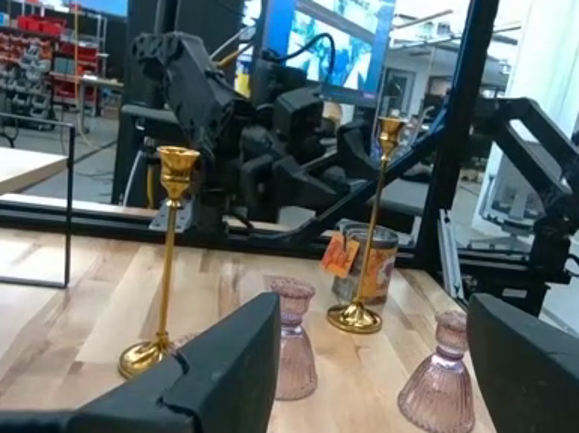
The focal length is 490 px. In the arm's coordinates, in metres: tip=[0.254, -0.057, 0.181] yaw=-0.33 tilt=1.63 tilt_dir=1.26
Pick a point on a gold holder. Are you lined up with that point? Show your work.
Gold holder: pixel (139, 357)
Going straight down, the gripper lands: below the picture
Error right in the picture ≈ -0.129 m
Error up in the picture ≈ 0.222 m
Picture right, in the arm's axes = (cos(yaw), sin(yaw)) = (cos(-0.33), sin(-0.33)) = (0.946, -0.324)
Picture up, in the arm's axes = (-sin(yaw), cos(yaw)) = (0.324, 0.946)
Move = error right · picture right + error up · picture up = -0.129 · (0.946, -0.324) + 0.222 · (0.324, 0.946) = (-0.050, 0.252) m
Goal = tip + move = (0.254, -0.057) + (-0.050, 0.252) = (0.204, 0.195) m
Length of the move = √((-0.050)² + 0.252²) = 0.257 m
Lined up (within 0.02 m)? 0.257 ≥ 0.02, so no
